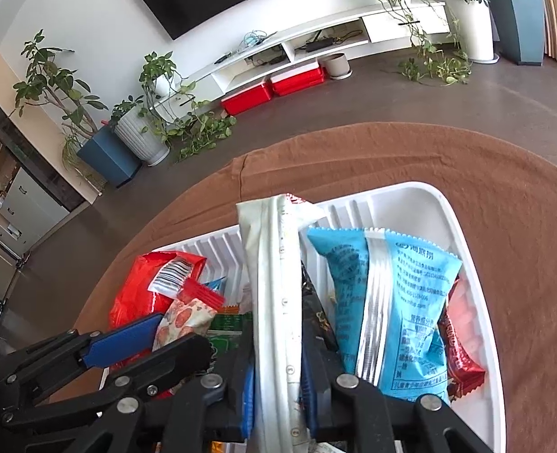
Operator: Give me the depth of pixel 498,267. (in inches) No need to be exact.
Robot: Around 5 inches.
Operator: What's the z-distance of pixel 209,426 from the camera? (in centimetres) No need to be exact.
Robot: About 6 centimetres from the camera.
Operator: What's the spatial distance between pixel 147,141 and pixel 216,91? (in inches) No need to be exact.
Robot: Around 27 inches, point to point.
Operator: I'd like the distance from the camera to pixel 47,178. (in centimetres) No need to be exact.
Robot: Looks like 228 centimetres.
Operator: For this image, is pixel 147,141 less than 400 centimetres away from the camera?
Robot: yes
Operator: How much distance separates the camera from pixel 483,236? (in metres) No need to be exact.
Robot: Somewhere near 0.15 metres.
